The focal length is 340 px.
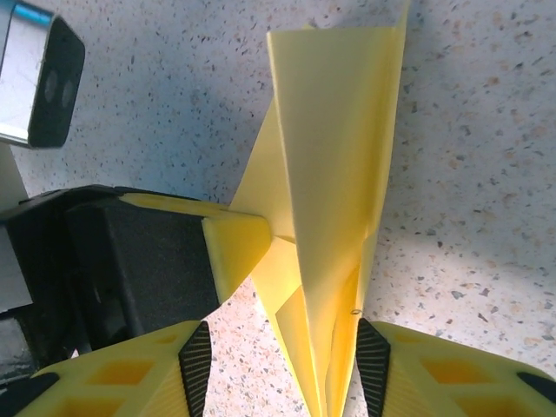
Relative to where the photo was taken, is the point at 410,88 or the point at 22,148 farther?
the point at 22,148

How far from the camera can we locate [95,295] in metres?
0.122

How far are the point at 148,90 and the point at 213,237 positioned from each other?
142 mm

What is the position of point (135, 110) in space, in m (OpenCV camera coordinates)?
(-0.096, -0.068, 0.226)

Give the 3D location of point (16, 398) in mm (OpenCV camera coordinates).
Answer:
(-44, 31, 57)

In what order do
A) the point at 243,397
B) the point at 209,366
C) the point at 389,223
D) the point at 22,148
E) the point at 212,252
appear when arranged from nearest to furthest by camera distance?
1. the point at 209,366
2. the point at 212,252
3. the point at 389,223
4. the point at 243,397
5. the point at 22,148

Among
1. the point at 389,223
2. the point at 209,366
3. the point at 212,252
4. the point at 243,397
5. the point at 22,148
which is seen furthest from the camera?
the point at 22,148

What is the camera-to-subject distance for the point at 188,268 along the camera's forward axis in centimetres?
12.5

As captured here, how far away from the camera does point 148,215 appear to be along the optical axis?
0.386 feet

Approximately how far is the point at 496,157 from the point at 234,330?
0.507ft

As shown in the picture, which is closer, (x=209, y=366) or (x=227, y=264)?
(x=209, y=366)

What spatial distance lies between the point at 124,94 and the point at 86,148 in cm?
5.8

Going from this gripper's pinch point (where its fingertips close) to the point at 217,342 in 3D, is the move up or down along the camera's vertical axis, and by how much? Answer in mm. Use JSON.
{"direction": "down", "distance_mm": 43}

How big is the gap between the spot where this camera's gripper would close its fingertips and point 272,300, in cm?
7.5

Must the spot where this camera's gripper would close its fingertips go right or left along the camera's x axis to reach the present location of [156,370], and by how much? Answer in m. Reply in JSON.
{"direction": "left", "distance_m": 0.025}

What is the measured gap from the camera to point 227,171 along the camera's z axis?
19.1 cm

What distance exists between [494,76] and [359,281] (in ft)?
0.308

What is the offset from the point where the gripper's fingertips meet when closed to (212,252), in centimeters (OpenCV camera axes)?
(-2.6, -2.0, 3.4)

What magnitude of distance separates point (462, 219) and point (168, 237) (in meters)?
0.113

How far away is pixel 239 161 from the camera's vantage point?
0.186 metres

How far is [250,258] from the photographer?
144 mm

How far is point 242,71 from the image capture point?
0.182m

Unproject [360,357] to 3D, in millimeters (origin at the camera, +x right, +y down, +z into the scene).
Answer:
(22, 39, 92)

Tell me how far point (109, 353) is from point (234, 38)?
167 mm

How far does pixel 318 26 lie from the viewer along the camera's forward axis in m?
0.159

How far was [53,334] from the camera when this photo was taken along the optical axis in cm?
10.6

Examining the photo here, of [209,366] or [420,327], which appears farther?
[420,327]
